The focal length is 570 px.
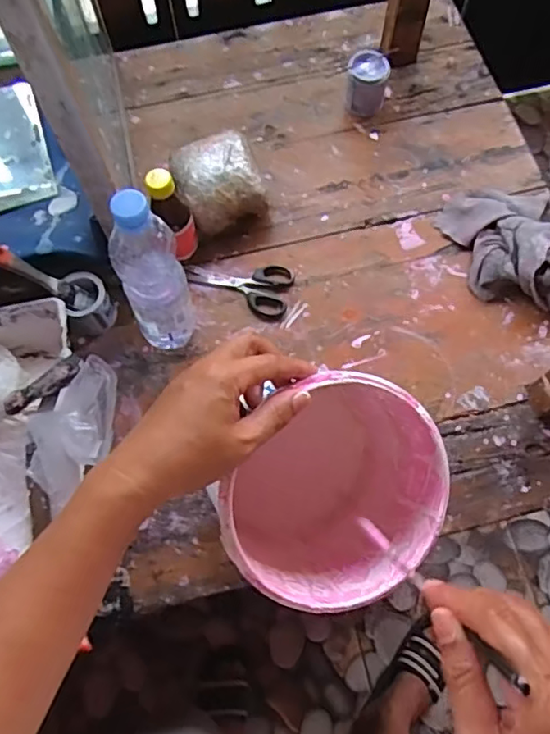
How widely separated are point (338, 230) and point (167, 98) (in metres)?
0.33

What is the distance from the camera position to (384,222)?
29.98 inches

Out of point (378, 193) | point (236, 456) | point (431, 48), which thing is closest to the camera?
point (236, 456)

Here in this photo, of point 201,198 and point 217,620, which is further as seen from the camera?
point 217,620

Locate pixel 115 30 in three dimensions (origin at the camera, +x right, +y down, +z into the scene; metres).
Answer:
(-0.348, -0.732, 1.246)

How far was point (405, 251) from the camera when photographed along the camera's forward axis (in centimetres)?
74.4

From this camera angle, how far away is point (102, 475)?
1.130ft

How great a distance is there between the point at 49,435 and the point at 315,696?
3.069 ft

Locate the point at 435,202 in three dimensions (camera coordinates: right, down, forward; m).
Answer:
(0.215, -0.220, 0.766)

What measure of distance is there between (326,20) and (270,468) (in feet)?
2.31

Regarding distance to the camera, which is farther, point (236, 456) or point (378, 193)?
point (378, 193)

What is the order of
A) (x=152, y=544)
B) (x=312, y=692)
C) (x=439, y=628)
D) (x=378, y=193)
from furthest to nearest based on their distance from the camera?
(x=312, y=692)
(x=378, y=193)
(x=152, y=544)
(x=439, y=628)

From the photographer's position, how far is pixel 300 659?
4.031ft

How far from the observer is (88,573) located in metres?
0.33

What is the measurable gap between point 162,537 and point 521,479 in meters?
0.40

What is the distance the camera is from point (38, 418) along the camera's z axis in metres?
0.58

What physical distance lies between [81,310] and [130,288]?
11.4cm

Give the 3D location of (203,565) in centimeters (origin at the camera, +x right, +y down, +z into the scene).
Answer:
(-7.7, 21.4, 61.9)

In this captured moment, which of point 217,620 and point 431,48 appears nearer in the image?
point 431,48

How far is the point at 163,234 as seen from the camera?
531mm

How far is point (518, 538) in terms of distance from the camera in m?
1.29

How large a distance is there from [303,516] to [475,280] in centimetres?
36.6

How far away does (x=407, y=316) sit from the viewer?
71.6 centimetres
